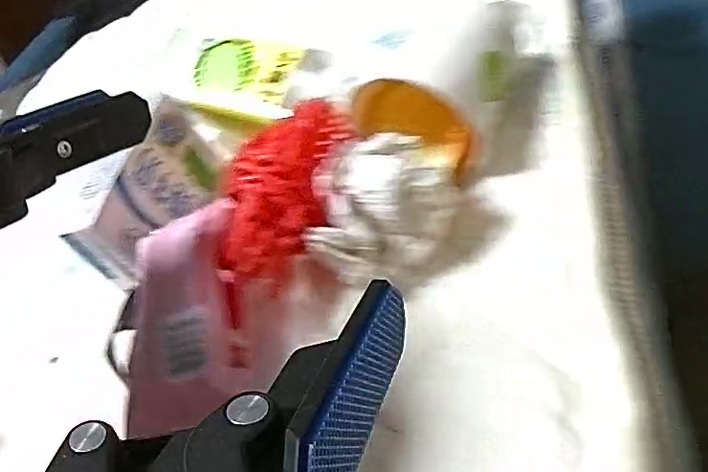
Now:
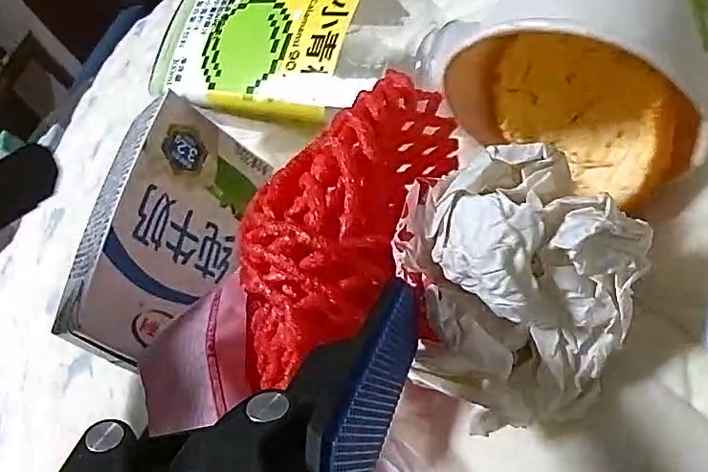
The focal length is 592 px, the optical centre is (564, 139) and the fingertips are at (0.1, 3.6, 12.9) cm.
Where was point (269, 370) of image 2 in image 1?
[237, 254]
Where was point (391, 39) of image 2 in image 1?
[316, 82]
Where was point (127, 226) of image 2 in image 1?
[129, 173]
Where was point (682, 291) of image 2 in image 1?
[466, 232]
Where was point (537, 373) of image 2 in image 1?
[392, 256]
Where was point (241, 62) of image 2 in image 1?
[219, 79]
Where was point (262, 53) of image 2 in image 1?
[234, 76]
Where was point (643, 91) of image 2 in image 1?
[453, 124]
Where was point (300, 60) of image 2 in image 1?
[260, 85]
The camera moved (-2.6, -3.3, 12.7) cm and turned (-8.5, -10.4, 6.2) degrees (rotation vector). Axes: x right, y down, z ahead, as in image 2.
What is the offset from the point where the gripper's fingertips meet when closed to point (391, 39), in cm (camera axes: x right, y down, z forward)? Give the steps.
In image 1: (316, 82)
Lens distortion: too large to triangulate
Estimated depth ≈ 19.1 cm
Right of the camera ≈ -5.8 cm
Down from the camera ≈ -3.4 cm
From the fingertips = (right, down, depth) - fingertips = (-5.8, -3.4, 19.1) - (0.1, 3.6, 12.9) = (-5.9, -7.0, 6.2) cm
Between the fingers? no
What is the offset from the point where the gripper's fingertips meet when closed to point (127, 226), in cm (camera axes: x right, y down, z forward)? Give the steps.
In image 1: (129, 173)
Lens distortion: too large to triangulate
Estimated depth ≈ 16.8 cm
Right of the camera ≈ -15.7 cm
Down from the camera ≈ 3.1 cm
From the fingertips = (right, down, depth) - fingertips = (-15.7, 3.1, 16.8) - (0.1, 3.6, 12.9) = (-15.8, -0.5, 3.9) cm
Between the fingers? no
